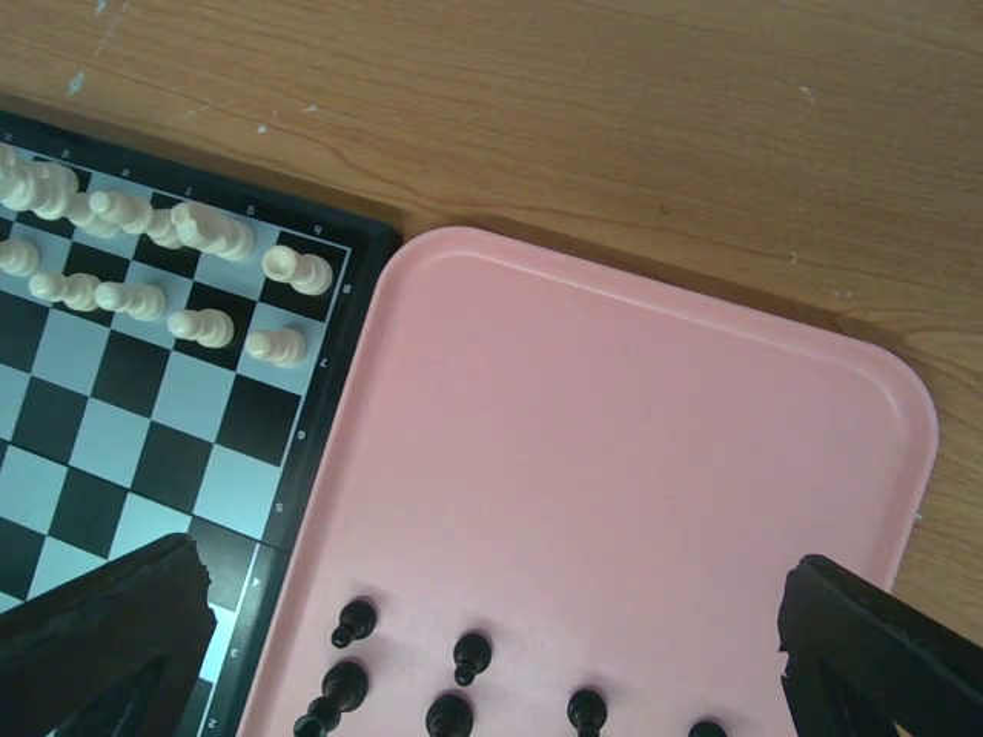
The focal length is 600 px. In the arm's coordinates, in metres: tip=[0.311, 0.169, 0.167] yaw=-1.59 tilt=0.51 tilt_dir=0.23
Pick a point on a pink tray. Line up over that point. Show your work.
Pink tray: at (585, 464)
Spot straight below the gripper: (553, 467)
Error right in the image ≈ 0.013 m
Error up in the image ≈ 0.002 m
Image right, in the arm's axes = (cos(yaw), sin(yaw)) = (cos(-1.59), sin(-1.59)) = (-0.019, -1.000)
Image up, in the arm's axes = (-sin(yaw), cos(yaw)) = (1.000, -0.019)
Move = error right × image right + error up × image up = 0.013 × (-0.019, -1.000) + 0.002 × (1.000, -0.019) = (0.002, -0.013) m
New position = tip + move = (0.311, 0.169) + (0.002, -0.013) = (0.313, 0.156) m
Length of the move = √(0.002² + (-0.013)²) = 0.013 m
Lined up before moving (within 0.02 m)? 0.013 < 0.02, so yes
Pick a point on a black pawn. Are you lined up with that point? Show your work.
Black pawn: at (357, 621)
Spot straight below the gripper: (553, 467)
Error right in the image ≈ -0.081 m
Error up in the image ≈ -0.065 m
Image right, in the arm's axes = (cos(yaw), sin(yaw)) = (cos(-1.59), sin(-1.59)) = (-0.019, -1.000)
Image up, in the arm's axes = (-sin(yaw), cos(yaw)) = (1.000, -0.019)
Move = error right × image right + error up × image up = -0.081 × (-0.019, -1.000) + (-0.065) × (1.000, -0.019) = (-0.063, 0.082) m
New position = tip + move = (0.311, 0.169) + (-0.063, 0.082) = (0.248, 0.251) m
Length of the move = √((-0.063)² + 0.082²) = 0.103 m
Lined up (within 0.02 m)? 0.103 ≥ 0.02, so no
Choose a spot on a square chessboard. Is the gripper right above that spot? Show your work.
Square chessboard: at (142, 436)
Spot straight below the gripper: (553, 467)
Error right in the image ≈ -0.176 m
Error up in the image ≈ 0.011 m
Image right, in the arm's axes = (cos(yaw), sin(yaw)) = (cos(-1.59), sin(-1.59)) = (-0.019, -1.000)
Image up, in the arm's axes = (-sin(yaw), cos(yaw)) = (1.000, -0.019)
Move = error right × image right + error up × image up = -0.176 × (-0.019, -1.000) + 0.011 × (1.000, -0.019) = (0.014, 0.176) m
New position = tip + move = (0.311, 0.169) + (0.014, 0.176) = (0.325, 0.345) m
Length of the move = √(0.014² + 0.176²) = 0.177 m
Lined up (within 0.02 m)? 0.177 ≥ 0.02, so no
